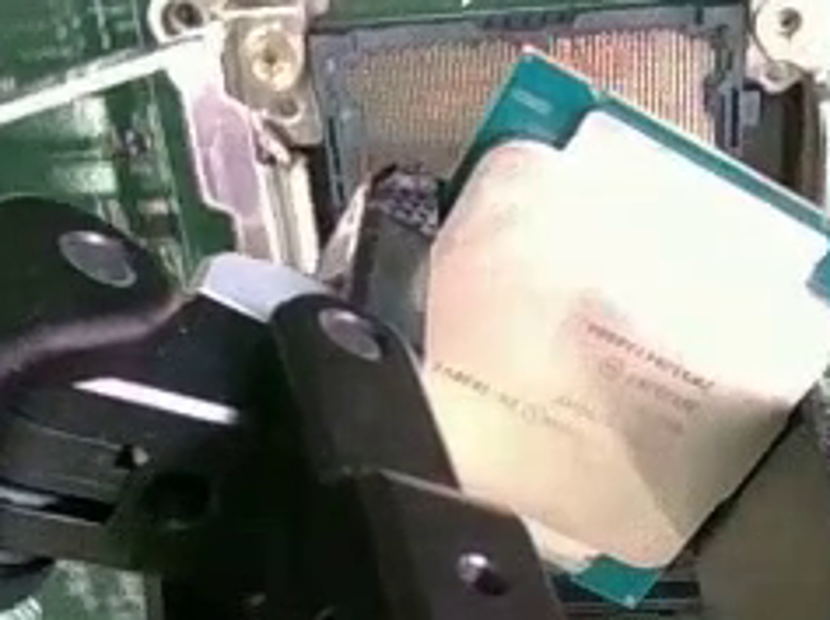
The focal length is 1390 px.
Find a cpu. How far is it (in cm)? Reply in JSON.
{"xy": [639, 345], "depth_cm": 15.0}
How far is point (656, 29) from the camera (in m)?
0.188
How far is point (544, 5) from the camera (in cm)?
18.8
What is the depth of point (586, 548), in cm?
16.4
